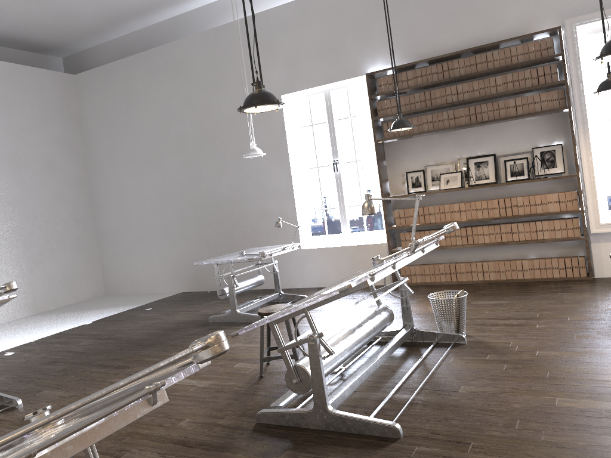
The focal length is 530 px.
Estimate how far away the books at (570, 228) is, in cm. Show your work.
Edge pixels: (568, 217), (571, 237)
Actual size ≈ 24.2 cm
Size in the image = sqrt((571 - 568)^2 + (237 - 217)^2) = 20 px
Distance from the camera = focal length * actual size / size in the image = 530 * 24.2 / 20 = 641.3 cm
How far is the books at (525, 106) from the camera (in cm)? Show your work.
Edge pixels: (524, 96), (526, 114)
Actual size ≈ 22.5 cm
Size in the image = sqrt((526 - 524)^2 + (114 - 96)^2) = 18 px
Distance from the camera = focal length * actual size / size in the image = 530 * 22.5 / 18 = 662.5 cm
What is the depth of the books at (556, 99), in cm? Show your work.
Edge pixels: (554, 90), (556, 108)
Actual size ≈ 22.3 cm
Size in the image = sqrt((556 - 554)^2 + (108 - 90)^2) = 18 px
Distance from the camera = focal length * actual size / size in the image = 530 * 22.3 / 18 = 656.6 cm
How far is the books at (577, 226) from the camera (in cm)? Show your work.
Edge pixels: (575, 217), (578, 237)
Actual size ≈ 24.6 cm
Size in the image = sqrt((578 - 575)^2 + (237 - 217)^2) = 20 px
Distance from the camera = focal length * actual size / size in the image = 530 * 24.6 / 20 = 651.9 cm
